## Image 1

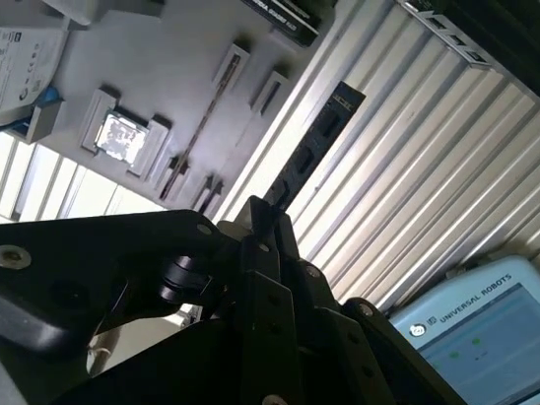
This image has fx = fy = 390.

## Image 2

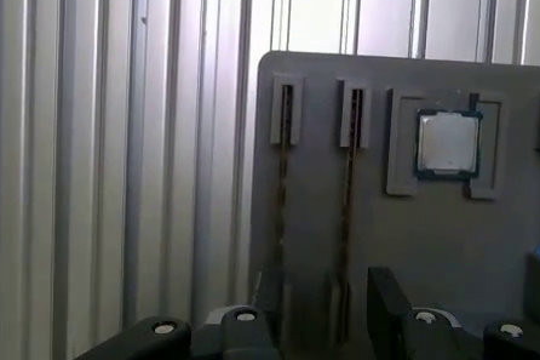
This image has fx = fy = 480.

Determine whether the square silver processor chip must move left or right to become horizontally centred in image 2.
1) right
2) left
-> 2
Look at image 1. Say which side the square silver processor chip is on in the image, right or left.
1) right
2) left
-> 2
